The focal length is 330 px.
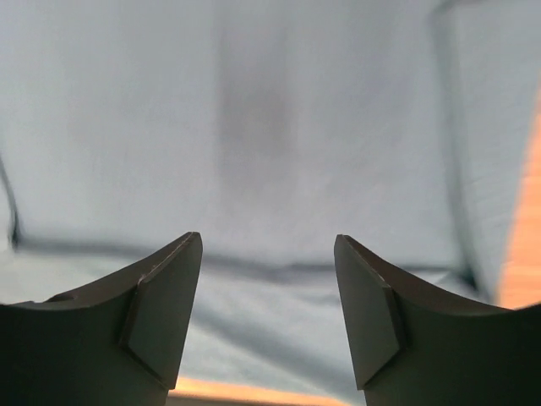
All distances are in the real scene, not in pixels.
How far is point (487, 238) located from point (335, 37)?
18.1cm

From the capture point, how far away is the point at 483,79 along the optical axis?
8.12 inches

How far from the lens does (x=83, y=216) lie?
10.46 inches

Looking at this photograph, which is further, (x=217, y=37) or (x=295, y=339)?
(x=295, y=339)

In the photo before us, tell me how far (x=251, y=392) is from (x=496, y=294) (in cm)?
23.6

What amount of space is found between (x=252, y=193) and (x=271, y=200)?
16 millimetres

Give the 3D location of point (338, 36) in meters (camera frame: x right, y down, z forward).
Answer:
(0.042, -0.103, 0.205)

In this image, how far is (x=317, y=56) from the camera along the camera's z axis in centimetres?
21.0

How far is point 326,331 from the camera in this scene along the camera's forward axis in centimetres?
28.8

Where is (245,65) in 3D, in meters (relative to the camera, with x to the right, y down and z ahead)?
(-0.017, -0.089, 0.215)

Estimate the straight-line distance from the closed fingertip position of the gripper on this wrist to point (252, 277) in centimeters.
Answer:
13.2

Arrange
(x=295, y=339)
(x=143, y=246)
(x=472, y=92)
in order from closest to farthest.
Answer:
1. (x=472, y=92)
2. (x=143, y=246)
3. (x=295, y=339)

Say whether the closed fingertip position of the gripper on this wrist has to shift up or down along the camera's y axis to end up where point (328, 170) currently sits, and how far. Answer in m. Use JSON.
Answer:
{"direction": "up", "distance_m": 0.041}

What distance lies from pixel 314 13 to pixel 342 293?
167 mm

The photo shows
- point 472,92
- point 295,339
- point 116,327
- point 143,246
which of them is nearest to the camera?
point 116,327

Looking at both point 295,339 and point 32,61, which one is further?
point 295,339

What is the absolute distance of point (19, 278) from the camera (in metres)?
0.294

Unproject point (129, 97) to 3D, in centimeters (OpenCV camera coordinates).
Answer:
(-9.9, -7.3, 22.9)

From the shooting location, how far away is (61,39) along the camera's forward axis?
0.219 m

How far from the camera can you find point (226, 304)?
28.6 centimetres

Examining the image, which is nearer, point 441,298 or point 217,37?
point 441,298

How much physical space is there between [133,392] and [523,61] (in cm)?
26.1

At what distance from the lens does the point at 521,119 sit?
213 millimetres

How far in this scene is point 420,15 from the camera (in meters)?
0.197

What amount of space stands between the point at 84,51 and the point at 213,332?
0.802 feet

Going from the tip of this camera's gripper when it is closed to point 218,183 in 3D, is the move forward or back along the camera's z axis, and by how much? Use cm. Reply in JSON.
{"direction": "forward", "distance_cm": 9.7}

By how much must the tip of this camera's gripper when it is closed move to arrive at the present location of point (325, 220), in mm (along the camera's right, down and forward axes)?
(44, -5, 101)
